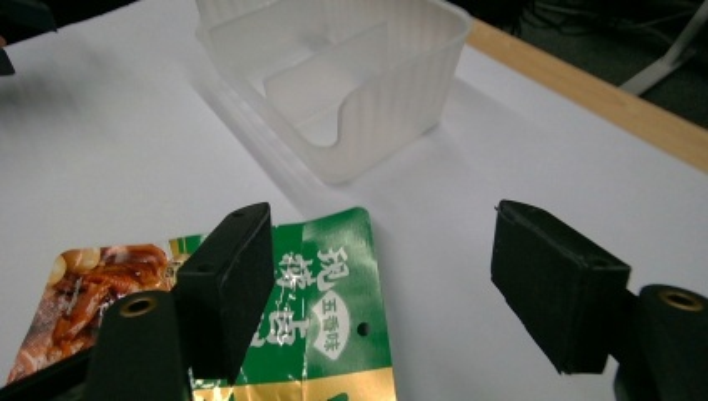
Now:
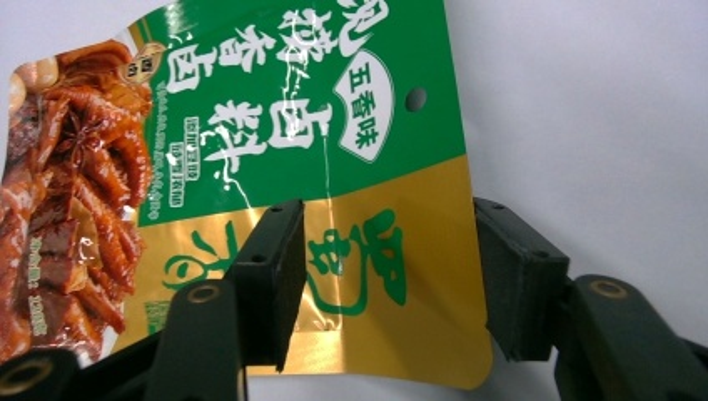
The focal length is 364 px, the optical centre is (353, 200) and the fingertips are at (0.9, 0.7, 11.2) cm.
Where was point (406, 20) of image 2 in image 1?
[359, 281]
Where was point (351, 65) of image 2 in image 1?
[324, 297]
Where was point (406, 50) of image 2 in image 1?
[358, 297]
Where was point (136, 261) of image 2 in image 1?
out of view
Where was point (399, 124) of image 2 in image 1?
[353, 341]
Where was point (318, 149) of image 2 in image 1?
[298, 346]
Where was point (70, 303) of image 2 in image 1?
out of view
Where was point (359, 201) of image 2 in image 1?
[324, 385]
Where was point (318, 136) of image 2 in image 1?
[298, 337]
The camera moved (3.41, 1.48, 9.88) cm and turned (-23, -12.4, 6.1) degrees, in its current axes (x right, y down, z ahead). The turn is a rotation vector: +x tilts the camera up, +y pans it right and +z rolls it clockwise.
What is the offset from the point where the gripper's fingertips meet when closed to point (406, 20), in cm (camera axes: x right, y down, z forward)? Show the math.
Match in image 1: (359, 281)
Lens distortion: small
Corrected for the turn = (359, 281) rotated by (23, 12.4, -6.1) degrees = (441, 127)
Disparity in y = 127 − 20 = 107 px
Pixels from centre = 127 − 200 = -73 px
Depth = (focal length × move down − pixels from centre × move ahead) ÷ disparity = (364 × 1.48 − (-73) × 9.88) ÷ 107 = (538.72 − (-721.24)) ÷ 107 = 1259.96 ÷ 107 = 11.8 cm
Right of the camera = (x − centre x) × depth ÷ focal length = (406 − 353) × 11.8 ÷ 364 = 1.7 cm
Down from the camera = (y − centre y) × depth ÷ focal length = (20 − 200) × 11.8 ÷ 364 = -5.8 cm
Offset = (right, down, depth) − fingertips = (1.7, -5.8, 11.8) − (0.9, 0.7, 11.2) = (0.8, -6.5, 0.6) cm
Between the fingers? no
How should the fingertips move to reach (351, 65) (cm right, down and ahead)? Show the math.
Match in image 1: (324, 297)
Lens distortion: small
Corrected for the turn = (324, 297) rotated by (23, 12.4, -6.1) degrees = (406, 146)
Disparity in y = 146 − 65 = 81 px
Pixels from centre = 146 − 200 = -54 px
Depth = (focal length × move down − pixels from centre × move ahead) ÷ disparity = (364 × 1.48 − (-54) × 9.88) ÷ 81 = (538.72 − (-533.52)) ÷ 81 = 1072.24 ÷ 81 = 13.2 cm
Right of the camera = (x − centre x) × depth ÷ focal length = (351 − 353) × 13.2 ÷ 364 = -0.1 cm
Down from the camera = (y − centre y) × depth ÷ focal length = (65 − 200) × 13.2 ÷ 364 = -4.9 cm
Offset = (right, down, depth) − fingertips = (-0.1, -4.9, 13.2) − (0.9, 0.7, 11.2) = (-1.0, -5.6, 2.0) cm
Between the fingers? no
